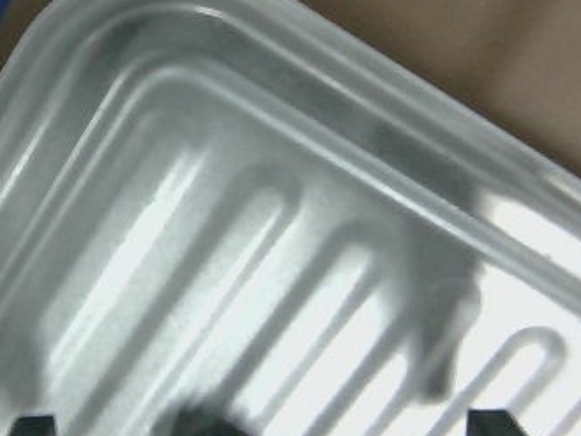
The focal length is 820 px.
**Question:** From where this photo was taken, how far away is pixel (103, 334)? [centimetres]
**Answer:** 15.4

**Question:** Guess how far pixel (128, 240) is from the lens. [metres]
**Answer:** 0.148

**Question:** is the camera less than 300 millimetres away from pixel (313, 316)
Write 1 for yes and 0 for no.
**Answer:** 1

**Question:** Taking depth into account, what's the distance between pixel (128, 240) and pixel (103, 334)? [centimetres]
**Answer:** 2.0

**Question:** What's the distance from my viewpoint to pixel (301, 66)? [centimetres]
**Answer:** 13.9

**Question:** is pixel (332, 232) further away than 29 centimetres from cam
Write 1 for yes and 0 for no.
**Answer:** 0

